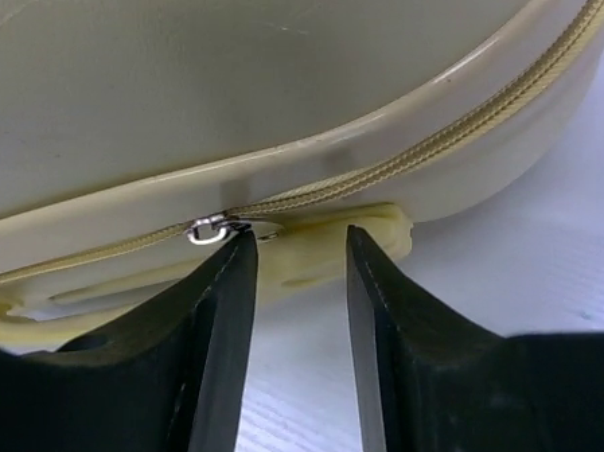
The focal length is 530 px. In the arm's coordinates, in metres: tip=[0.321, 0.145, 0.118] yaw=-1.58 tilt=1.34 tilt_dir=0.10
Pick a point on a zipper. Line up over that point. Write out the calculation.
Zipper: pixel (206, 230)
Where the gripper would land: (299, 247)
Error right in the picture ≈ -0.014 m
Error up in the picture ≈ -0.001 m
Picture right, in the arm's axes = (cos(yaw), sin(yaw)) = (cos(-1.58), sin(-1.58)) = (-0.009, -1.000)
Picture up, in the arm's axes = (-sin(yaw), cos(yaw)) = (1.000, -0.009)
Move = error right × picture right + error up × picture up = -0.014 × (-0.009, -1.000) + (-0.001) × (1.000, -0.009) = (-0.001, 0.014) m
Goal = tip + move = (0.321, 0.145) + (-0.001, 0.014) = (0.320, 0.159) m
Distance to move = √((-0.001)² + 0.014²) = 0.014 m
Lined up before the move (within 0.02 m)? 0.014 < 0.02, so yes
